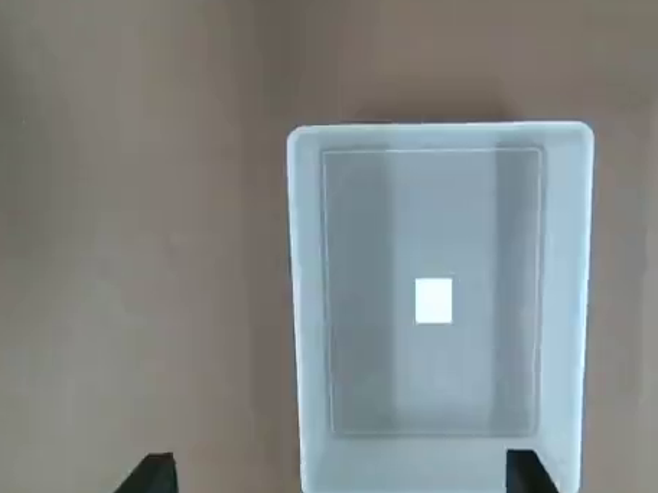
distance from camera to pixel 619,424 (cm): 54
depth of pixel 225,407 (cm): 59
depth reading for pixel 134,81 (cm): 56
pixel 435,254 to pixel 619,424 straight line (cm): 26
